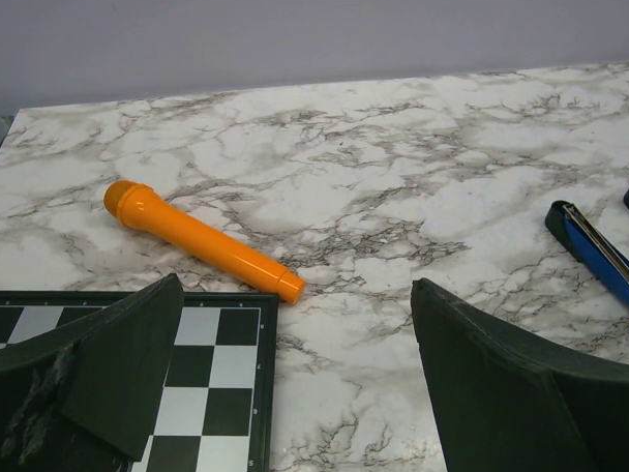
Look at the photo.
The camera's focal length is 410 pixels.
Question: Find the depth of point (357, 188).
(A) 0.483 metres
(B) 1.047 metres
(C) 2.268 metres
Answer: A

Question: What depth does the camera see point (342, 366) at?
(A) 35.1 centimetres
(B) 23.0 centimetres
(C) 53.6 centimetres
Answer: A

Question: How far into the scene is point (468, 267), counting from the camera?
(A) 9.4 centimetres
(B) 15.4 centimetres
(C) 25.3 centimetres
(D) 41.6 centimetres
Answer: D

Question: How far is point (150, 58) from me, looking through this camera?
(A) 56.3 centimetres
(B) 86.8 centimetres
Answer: A

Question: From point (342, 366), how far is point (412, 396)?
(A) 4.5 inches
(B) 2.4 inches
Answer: B

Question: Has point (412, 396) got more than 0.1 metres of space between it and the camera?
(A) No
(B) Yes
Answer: B

